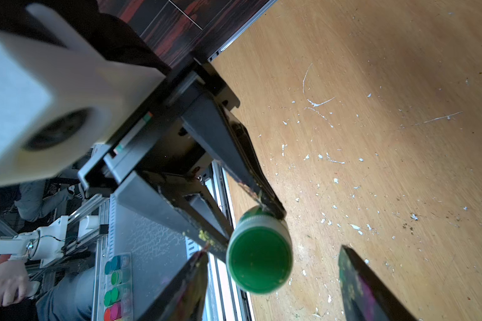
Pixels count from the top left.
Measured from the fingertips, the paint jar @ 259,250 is 6 millimeters away.
